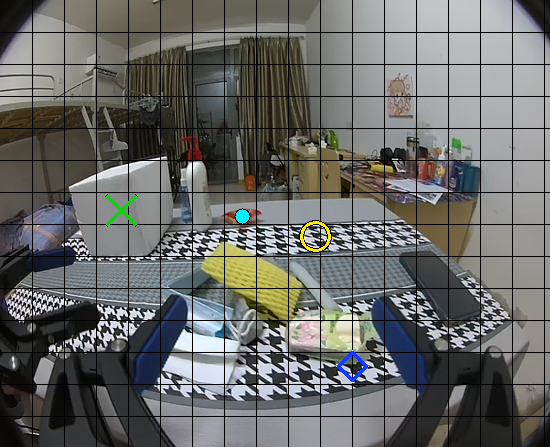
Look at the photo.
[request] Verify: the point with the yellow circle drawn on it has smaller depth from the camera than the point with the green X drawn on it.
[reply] no
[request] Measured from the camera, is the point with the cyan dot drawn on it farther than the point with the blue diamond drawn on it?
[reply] yes
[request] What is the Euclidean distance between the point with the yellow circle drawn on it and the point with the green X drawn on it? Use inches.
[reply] 14.4
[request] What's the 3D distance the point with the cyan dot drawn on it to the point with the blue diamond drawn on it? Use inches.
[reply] 14.3
